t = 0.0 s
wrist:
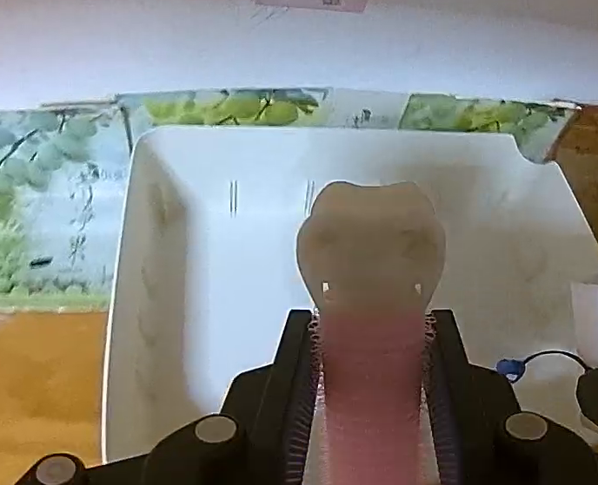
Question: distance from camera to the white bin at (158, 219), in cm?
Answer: Around 38.7 cm.

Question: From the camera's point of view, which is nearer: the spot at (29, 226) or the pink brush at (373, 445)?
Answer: Should be the pink brush at (373, 445).

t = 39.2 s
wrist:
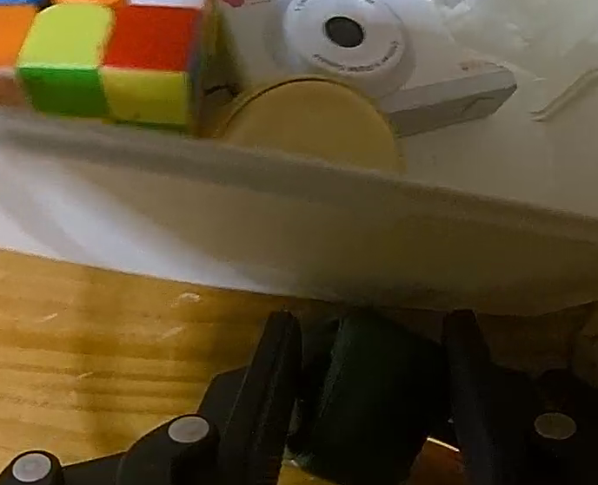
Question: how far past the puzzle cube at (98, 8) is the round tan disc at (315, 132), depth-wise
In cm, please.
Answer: 2.5 cm, approximately.

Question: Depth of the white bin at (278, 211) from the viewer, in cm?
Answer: 7.4 cm from the camera.

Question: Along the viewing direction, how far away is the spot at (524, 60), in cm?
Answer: Roughly 16.7 cm from the viewpoint.

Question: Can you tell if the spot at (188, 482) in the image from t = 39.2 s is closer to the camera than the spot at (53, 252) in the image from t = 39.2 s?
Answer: Yes

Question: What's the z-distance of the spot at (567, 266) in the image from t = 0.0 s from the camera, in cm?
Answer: The camera is 35.5 cm from the spot at (567, 266) in the image from t = 0.0 s.

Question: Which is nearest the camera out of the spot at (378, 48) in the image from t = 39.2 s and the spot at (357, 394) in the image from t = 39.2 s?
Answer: The spot at (357, 394) in the image from t = 39.2 s, it seems.

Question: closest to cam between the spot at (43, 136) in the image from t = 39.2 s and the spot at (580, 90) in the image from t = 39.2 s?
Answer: Pretty sure it's the spot at (43, 136) in the image from t = 39.2 s.

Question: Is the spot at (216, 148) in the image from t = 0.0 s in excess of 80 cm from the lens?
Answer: No

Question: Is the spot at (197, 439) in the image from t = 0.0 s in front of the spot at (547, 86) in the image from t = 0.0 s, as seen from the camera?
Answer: Yes

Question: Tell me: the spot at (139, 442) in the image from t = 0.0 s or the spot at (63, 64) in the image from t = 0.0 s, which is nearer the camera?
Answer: The spot at (139, 442) in the image from t = 0.0 s is nearer the lens.

